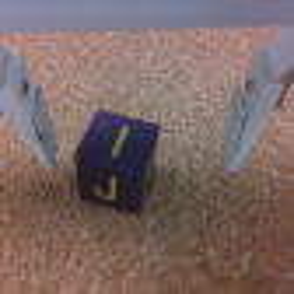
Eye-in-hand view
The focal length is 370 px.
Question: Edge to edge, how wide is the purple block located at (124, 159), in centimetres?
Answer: Roughly 3.1 cm

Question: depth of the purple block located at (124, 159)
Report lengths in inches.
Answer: Roughly 6.4 in

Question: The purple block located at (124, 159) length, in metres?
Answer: Roughly 0.044 m

